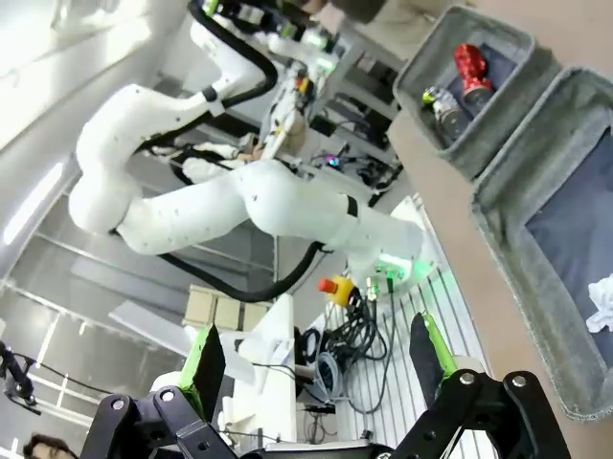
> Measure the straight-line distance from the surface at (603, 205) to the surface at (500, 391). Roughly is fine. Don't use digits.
three hundred fourteen millimetres
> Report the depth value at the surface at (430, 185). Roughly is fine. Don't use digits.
five hundred sixty-three millimetres
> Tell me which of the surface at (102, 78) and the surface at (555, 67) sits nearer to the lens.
the surface at (555, 67)
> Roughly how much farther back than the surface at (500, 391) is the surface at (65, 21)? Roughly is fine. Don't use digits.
one thousand six hundred eleven millimetres
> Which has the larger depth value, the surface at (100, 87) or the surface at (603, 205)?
the surface at (100, 87)
